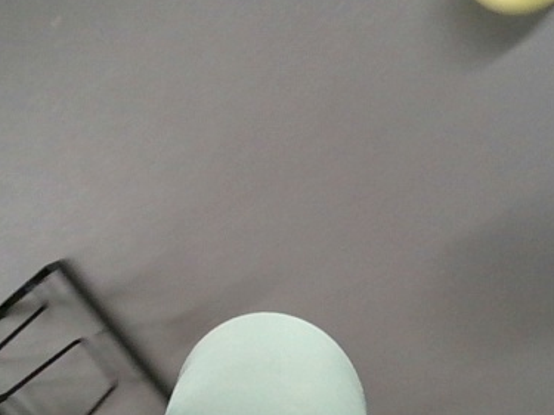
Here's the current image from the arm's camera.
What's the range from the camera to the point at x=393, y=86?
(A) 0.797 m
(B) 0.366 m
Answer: B
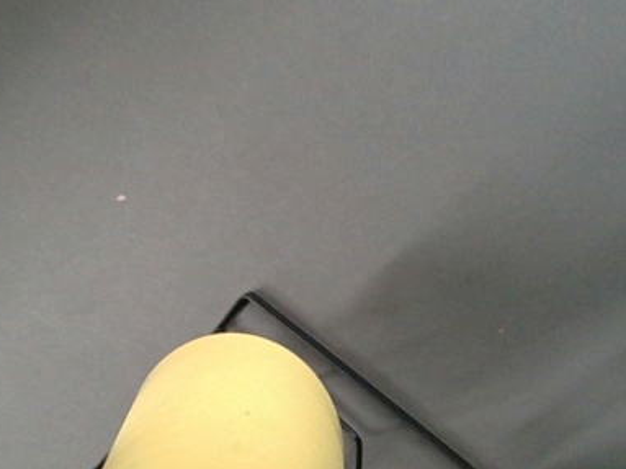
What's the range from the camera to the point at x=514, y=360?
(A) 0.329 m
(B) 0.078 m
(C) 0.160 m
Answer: A
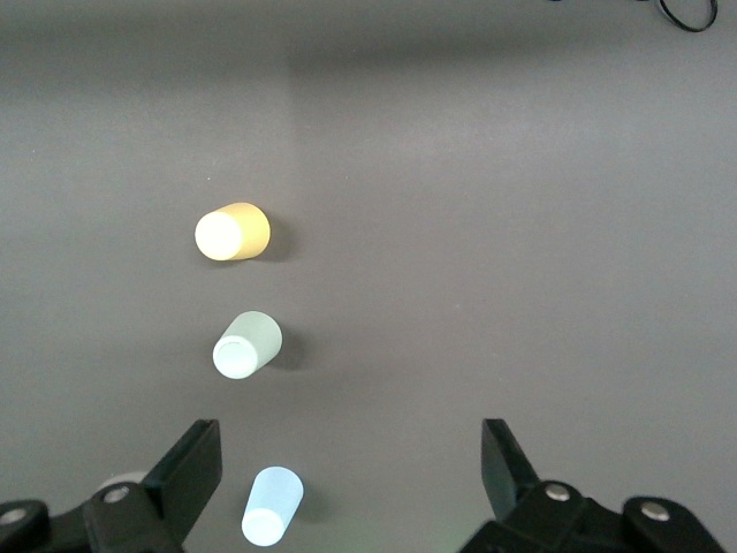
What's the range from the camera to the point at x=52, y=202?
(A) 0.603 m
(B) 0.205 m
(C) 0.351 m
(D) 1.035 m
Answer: A
